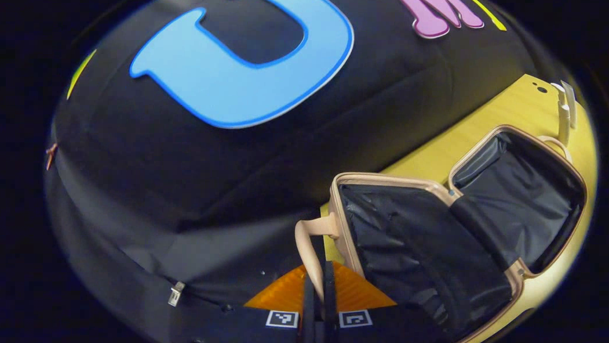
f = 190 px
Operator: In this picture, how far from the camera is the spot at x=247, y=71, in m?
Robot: roughly 0.211 m
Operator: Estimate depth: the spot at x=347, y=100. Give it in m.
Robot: roughly 0.288 m
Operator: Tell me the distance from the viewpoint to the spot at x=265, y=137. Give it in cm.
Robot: roughly 30.0 cm
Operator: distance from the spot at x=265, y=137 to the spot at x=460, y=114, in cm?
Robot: roughly 48.6 cm
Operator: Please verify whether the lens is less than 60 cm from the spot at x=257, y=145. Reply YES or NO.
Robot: YES
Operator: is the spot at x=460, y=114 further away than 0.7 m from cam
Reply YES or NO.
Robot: NO
